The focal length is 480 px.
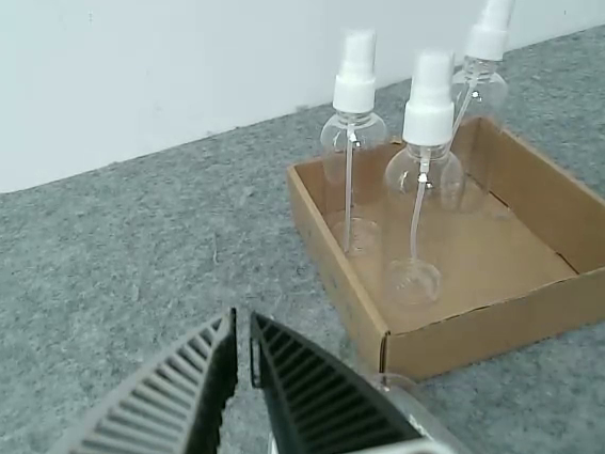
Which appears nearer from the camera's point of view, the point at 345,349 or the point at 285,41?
the point at 345,349

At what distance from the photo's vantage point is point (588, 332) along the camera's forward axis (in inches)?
12.28

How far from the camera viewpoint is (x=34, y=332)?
35.9 centimetres

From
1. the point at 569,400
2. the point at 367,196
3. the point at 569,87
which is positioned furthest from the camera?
the point at 569,87

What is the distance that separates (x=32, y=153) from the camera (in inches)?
20.00

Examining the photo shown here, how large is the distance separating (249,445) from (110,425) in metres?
0.205

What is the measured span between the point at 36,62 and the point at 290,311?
0.348 meters

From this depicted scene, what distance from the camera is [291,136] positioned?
538mm

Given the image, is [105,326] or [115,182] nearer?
[105,326]

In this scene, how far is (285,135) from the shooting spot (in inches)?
21.24

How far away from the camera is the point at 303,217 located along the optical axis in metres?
0.385

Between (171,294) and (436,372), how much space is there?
202 millimetres

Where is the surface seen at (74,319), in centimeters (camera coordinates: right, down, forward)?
(-17.5, 7.1, 36.4)

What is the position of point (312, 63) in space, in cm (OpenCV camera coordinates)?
(1.1, -19.0, 56.8)

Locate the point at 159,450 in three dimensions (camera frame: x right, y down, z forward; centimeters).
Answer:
(-2.4, 3.7, 7.8)

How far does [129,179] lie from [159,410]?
17.34 inches

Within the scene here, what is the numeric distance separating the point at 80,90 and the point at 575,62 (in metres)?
0.553

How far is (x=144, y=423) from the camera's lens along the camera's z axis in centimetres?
8.4

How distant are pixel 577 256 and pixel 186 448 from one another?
345mm

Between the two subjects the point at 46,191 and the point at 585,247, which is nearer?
the point at 585,247

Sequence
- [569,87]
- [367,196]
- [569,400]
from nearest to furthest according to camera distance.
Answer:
1. [569,400]
2. [367,196]
3. [569,87]

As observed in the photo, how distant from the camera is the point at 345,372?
10.1cm

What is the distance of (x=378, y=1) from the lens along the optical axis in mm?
553
